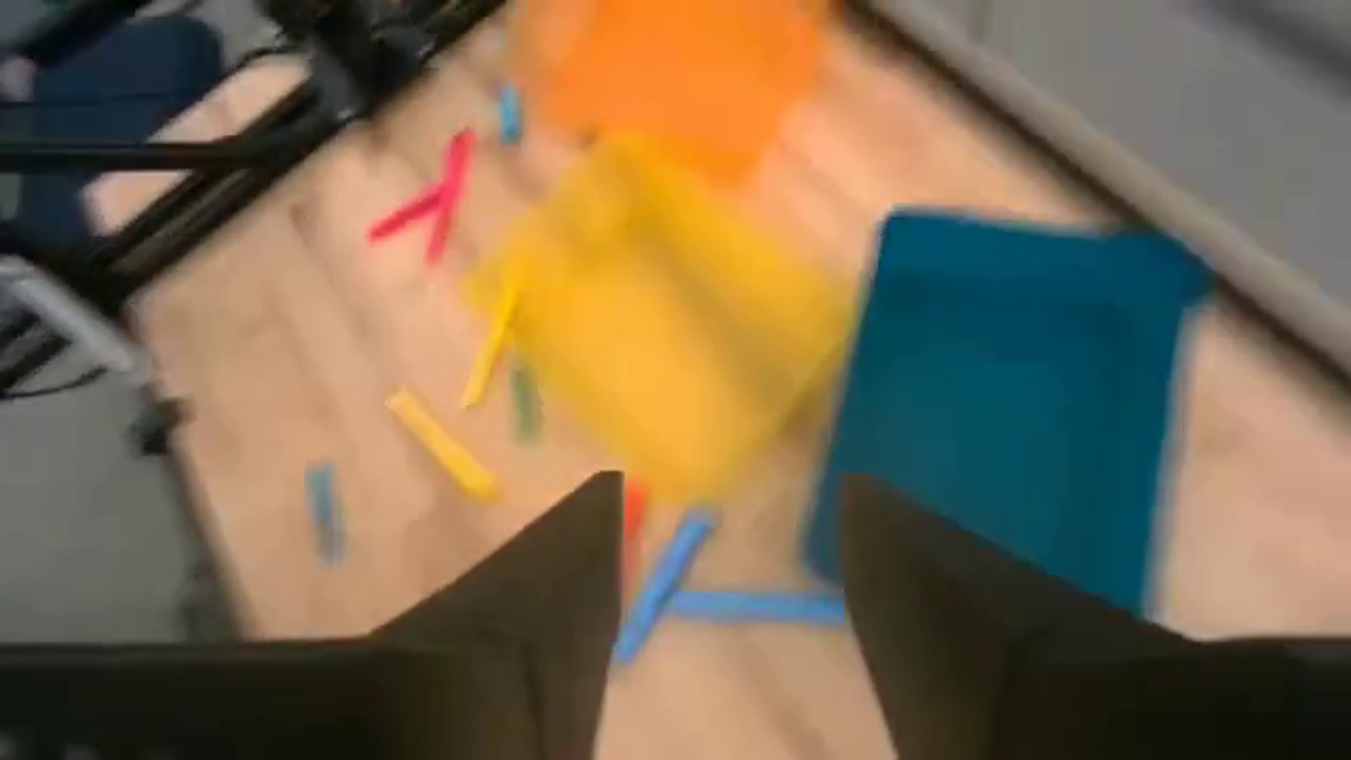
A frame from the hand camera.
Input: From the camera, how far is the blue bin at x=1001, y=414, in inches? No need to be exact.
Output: 18
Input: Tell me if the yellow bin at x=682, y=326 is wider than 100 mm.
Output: yes
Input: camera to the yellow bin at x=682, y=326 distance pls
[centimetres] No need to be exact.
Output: 55
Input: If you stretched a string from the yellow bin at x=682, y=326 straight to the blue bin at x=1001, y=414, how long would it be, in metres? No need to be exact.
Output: 0.24
